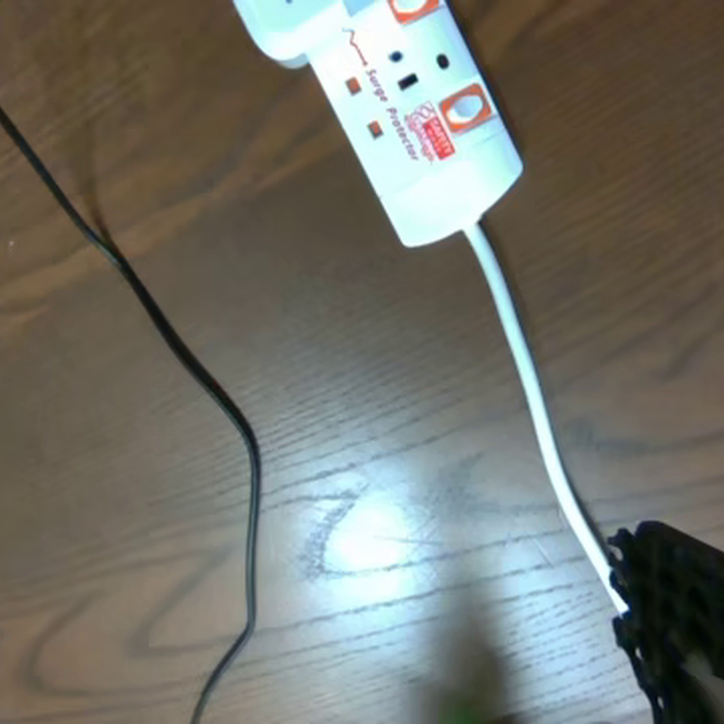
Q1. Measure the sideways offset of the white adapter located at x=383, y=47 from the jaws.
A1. right by 4.8cm

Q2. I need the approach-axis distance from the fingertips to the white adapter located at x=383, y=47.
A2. 25.2cm

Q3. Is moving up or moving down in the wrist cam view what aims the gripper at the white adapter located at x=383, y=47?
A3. up

